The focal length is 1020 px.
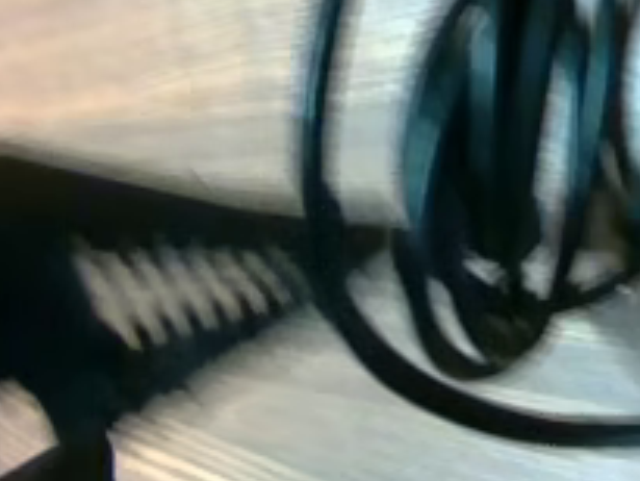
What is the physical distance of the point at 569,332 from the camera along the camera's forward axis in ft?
0.800

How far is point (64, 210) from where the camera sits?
173mm

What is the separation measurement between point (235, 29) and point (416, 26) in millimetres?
89

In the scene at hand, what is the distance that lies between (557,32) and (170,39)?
0.241 meters

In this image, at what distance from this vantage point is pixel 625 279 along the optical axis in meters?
0.219

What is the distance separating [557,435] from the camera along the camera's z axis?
252 millimetres

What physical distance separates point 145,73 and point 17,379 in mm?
219

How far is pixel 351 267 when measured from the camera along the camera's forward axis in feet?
0.617

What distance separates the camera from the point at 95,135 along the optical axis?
1.428 feet

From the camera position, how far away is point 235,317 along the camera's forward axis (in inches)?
7.80

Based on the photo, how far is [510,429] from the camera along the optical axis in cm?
26.5

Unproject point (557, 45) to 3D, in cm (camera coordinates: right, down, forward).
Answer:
(3.7, -3.0, 15.3)

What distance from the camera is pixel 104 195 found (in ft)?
0.582

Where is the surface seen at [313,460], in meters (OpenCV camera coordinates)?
(0.000, 0.071, 0.347)

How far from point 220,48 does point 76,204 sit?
0.598 ft

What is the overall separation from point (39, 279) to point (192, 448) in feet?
0.818

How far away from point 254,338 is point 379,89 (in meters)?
0.107

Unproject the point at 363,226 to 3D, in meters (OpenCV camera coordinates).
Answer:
(0.009, -0.003, 0.189)
